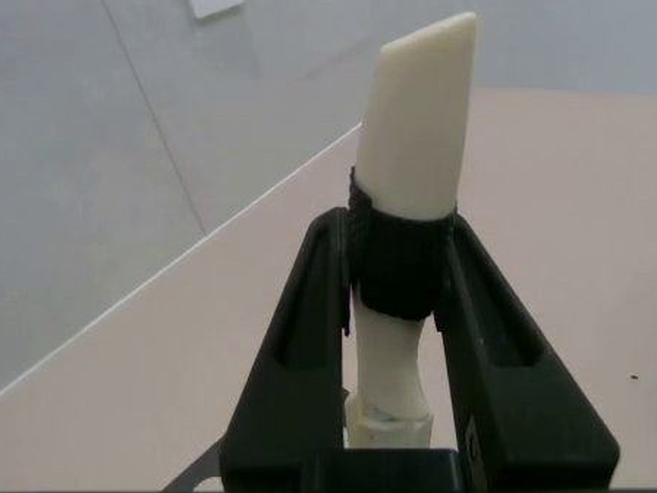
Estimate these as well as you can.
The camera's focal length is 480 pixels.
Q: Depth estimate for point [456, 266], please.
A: It's roughly 0.095 m from the lens.
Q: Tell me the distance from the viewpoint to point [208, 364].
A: 0.518 m from the camera.
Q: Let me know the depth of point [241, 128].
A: 0.746 m from the camera.
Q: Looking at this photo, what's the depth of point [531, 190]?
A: It's roughly 0.697 m from the lens.
